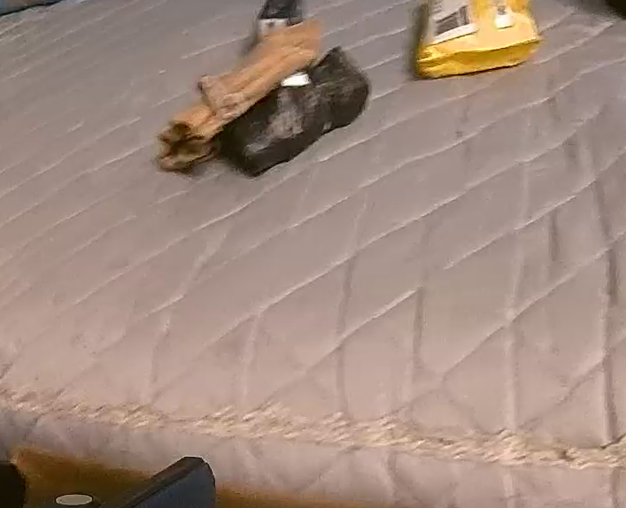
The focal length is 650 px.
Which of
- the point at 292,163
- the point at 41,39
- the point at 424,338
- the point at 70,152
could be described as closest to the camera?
the point at 424,338

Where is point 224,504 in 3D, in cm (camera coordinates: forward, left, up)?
(26.7, 4.0, -10.5)

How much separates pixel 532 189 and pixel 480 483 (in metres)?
0.17

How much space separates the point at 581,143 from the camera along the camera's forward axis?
14.92 inches

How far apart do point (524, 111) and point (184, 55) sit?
0.32 m

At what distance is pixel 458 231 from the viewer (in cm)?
35.2

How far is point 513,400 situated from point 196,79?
386mm

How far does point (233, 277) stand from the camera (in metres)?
0.37

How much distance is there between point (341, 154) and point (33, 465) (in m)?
0.26

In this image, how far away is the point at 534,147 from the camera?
0.39 m

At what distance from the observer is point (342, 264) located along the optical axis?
0.36 m

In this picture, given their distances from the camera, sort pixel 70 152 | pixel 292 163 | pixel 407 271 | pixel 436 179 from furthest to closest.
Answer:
pixel 70 152, pixel 292 163, pixel 436 179, pixel 407 271

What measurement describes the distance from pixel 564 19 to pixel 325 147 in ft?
0.78

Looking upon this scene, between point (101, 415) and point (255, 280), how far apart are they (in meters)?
0.11

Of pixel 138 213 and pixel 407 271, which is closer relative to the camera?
pixel 407 271

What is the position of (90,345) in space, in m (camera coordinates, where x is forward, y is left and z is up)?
(0.370, 0.130, -0.050)

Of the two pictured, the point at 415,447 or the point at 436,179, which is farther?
the point at 436,179

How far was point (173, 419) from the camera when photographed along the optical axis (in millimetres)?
330

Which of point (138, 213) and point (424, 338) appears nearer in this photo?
point (424, 338)

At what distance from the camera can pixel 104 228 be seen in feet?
1.42

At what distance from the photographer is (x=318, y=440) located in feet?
1.00

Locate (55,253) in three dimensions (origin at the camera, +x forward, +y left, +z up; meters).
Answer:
(0.431, 0.177, 0.003)

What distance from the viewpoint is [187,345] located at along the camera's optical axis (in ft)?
1.15
